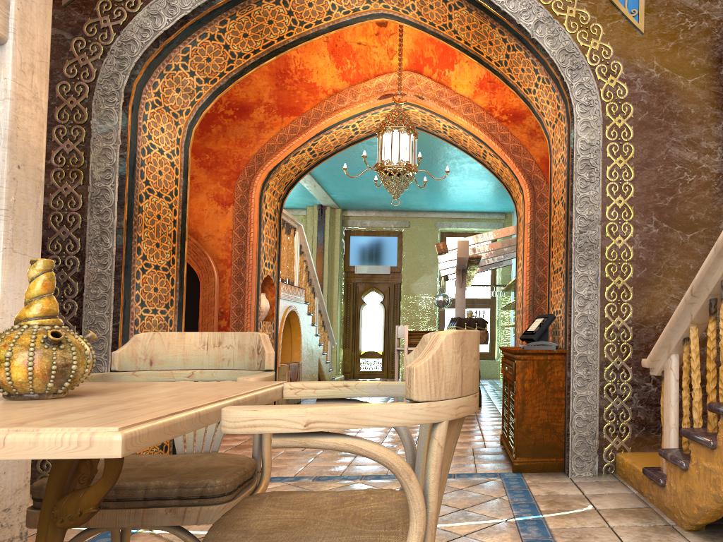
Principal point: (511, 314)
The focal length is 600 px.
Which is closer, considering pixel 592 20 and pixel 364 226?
pixel 592 20

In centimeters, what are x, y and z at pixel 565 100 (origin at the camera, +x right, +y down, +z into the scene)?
(48, -185, 521)

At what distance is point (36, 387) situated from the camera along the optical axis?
1.39 meters

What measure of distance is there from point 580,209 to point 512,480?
2.28 m

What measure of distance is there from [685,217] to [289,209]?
1275cm

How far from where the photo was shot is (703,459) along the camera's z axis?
10.8ft

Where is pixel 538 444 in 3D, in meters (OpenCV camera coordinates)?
(0.29, 1.11, 5.08)

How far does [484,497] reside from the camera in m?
4.28

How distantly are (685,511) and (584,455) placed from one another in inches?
57.5

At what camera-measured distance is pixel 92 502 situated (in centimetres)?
133

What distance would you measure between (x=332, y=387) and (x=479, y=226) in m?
14.3

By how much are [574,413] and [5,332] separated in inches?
158

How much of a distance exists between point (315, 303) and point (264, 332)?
365cm

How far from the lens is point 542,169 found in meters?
8.33

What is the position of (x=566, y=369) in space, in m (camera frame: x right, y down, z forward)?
(0.52, 0.47, 5.07)

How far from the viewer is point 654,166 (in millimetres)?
5171

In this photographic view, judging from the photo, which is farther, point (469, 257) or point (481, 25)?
point (469, 257)

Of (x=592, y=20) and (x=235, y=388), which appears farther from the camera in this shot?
(x=592, y=20)

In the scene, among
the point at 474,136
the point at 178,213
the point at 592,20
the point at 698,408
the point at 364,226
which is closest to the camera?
the point at 698,408

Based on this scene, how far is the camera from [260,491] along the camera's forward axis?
89.4 inches

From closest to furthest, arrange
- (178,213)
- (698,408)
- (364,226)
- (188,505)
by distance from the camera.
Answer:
(188,505) < (698,408) < (178,213) < (364,226)

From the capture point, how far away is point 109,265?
466 cm

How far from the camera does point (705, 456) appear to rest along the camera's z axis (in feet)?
10.8
